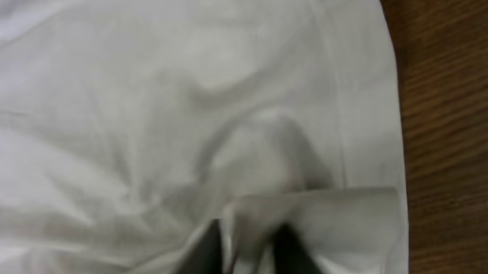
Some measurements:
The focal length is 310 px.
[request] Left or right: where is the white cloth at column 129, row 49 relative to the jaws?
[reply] The white cloth at column 129, row 49? left.
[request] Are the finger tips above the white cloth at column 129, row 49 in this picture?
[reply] No.
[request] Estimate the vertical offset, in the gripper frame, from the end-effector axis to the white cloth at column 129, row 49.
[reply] You'd move 1.4 inches up.
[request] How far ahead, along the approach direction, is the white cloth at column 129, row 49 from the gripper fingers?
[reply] Around 3.9 inches to go.
